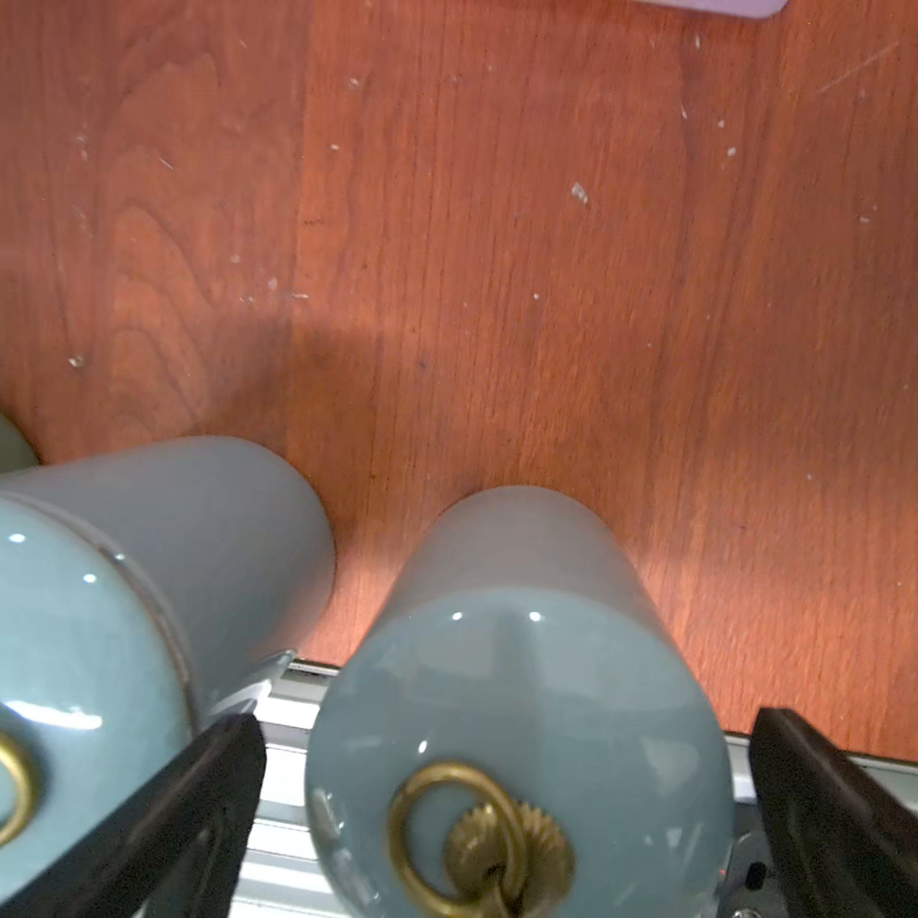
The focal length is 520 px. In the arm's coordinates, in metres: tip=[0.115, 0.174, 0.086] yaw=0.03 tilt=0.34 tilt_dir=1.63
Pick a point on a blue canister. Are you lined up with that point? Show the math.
Blue canister: at (38, 588)
Where the gripper would land: (516, 745)
Gap right in the picture: about -0.079 m
Gap up in the picture: about 0.029 m
Picture right, in the arm's axes = (cos(yaw), sin(yaw)) = (cos(0.03), sin(0.03)) = (1.000, 0.030)
Picture up, in the arm's axes = (-sin(yaw), cos(yaw)) = (-0.030, 1.000)
Move = gap right * picture right + gap up * picture up = -0.079 * (1.000, 0.030) + 0.029 * (-0.030, 1.000) = (-0.080, 0.027) m
New position = tip + move = (0.115, 0.174) + (-0.080, 0.027) = (0.035, 0.201) m
Distance to move = sqrt((-0.080)^2 + 0.027^2) = 0.084 m
Lined up (within 0.02 m)? 0.084 >= 0.02, so no
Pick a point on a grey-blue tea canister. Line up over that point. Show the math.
Grey-blue tea canister: at (500, 574)
Where the gripper would land: (516, 745)
Gap right in the picture: about -0.003 m
Gap up in the picture: about 0.030 m
Picture right, in the arm's axes = (cos(yaw), sin(yaw)) = (cos(0.03), sin(0.03)) = (1.000, 0.030)
Picture up, in the arm's axes = (-sin(yaw), cos(yaw)) = (-0.030, 1.000)
Move = gap right * picture right + gap up * picture up = -0.003 * (1.000, 0.030) + 0.030 * (-0.030, 1.000) = (-0.004, 0.030) m
New position = tip + move = (0.115, 0.174) + (-0.004, 0.030) = (0.111, 0.204) m
Distance to move = sqrt((-0.004)^2 + 0.030^2) = 0.030 m
Lined up before moving (within 0.02 m)? 0.030 >= 0.02, so no
